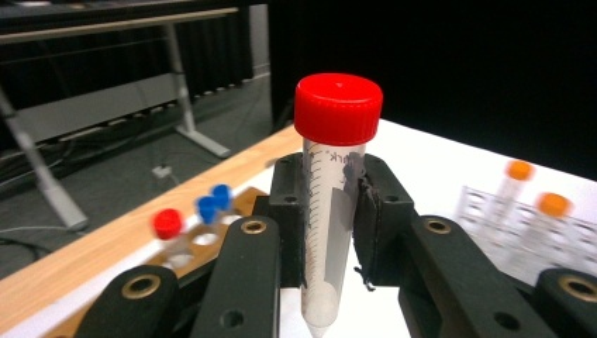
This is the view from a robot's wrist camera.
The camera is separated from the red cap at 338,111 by 6.8 cm.
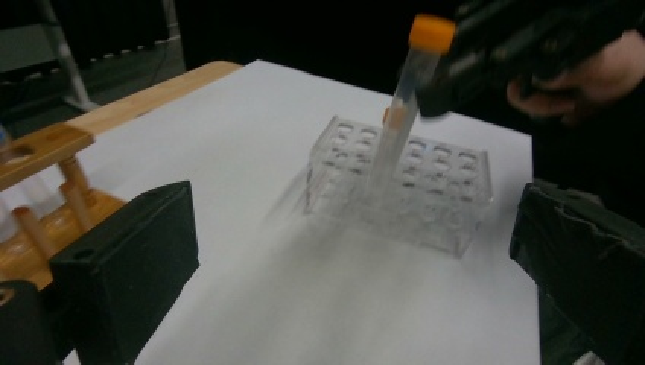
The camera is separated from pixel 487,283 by 28.5 cm.
